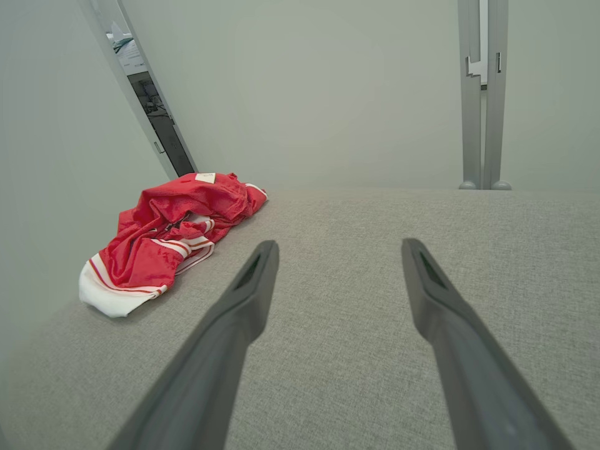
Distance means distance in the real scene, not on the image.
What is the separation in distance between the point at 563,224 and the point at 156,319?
1.463ft

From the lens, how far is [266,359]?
26.5 centimetres

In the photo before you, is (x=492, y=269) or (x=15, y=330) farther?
(x=15, y=330)

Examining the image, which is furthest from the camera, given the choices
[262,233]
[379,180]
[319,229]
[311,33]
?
[379,180]

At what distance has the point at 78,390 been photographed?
12.61 inches

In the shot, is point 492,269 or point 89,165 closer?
point 492,269

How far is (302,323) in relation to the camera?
28.1 centimetres

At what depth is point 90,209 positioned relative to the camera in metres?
0.83

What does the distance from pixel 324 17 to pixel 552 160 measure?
0.57m

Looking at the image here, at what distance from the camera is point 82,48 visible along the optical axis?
78.0cm

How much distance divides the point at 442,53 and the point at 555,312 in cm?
55.6

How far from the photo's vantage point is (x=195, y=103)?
1059 millimetres

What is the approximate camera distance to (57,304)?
0.81 metres

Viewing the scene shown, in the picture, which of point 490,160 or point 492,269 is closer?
point 492,269

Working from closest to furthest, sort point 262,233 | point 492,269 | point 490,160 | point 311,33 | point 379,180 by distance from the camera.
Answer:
1. point 492,269
2. point 262,233
3. point 490,160
4. point 311,33
5. point 379,180

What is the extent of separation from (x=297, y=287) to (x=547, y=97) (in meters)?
0.58

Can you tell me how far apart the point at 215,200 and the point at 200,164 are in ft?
2.66

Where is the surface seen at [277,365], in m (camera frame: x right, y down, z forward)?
(-0.018, 0.115, 0.256)

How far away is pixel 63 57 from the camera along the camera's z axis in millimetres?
753

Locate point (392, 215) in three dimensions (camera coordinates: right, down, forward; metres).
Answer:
(0.121, -0.012, 0.393)

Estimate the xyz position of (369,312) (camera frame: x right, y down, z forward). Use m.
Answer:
(0.061, 0.077, 0.265)

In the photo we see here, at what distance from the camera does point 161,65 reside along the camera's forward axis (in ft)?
3.46

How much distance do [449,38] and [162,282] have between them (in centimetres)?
64.5
